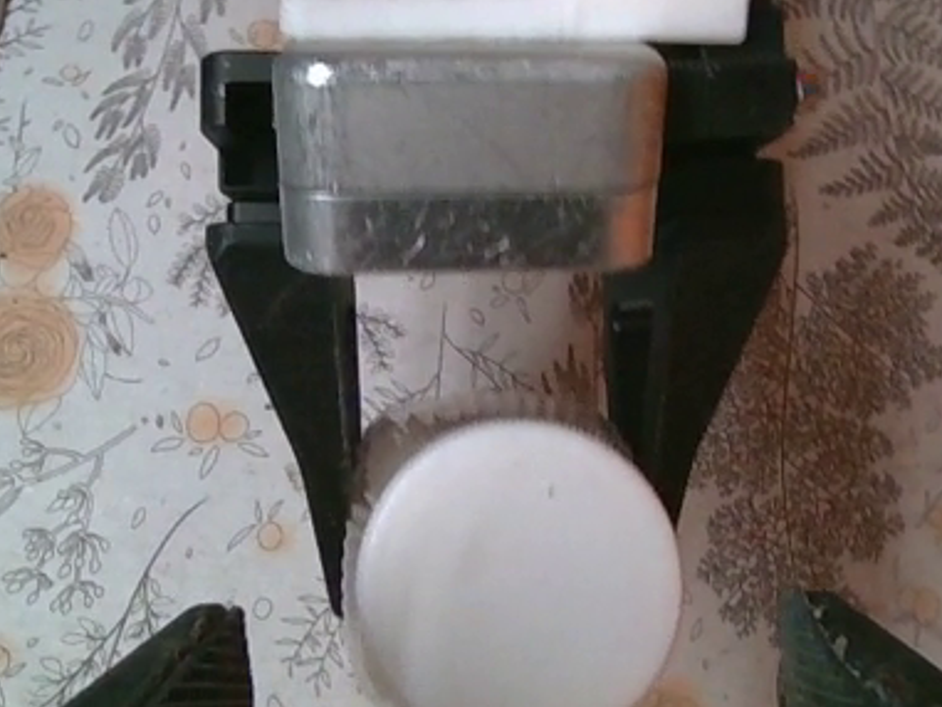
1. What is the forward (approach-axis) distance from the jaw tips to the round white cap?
Looking down the gripper's axis, the fingertips are behind the round white cap by 0.6 inches.
